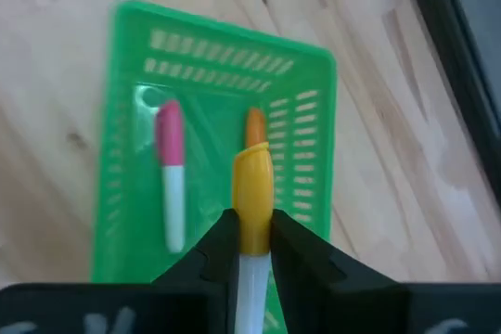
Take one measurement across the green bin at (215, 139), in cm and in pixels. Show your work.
Real size ≈ 11.3 cm
Edges: (101, 140), (333, 150)
Size in pixels = √((333 - 101)² + (150 - 140)²) = 232 px
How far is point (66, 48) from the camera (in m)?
0.17
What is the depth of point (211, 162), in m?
0.19
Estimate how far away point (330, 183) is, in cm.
15.9
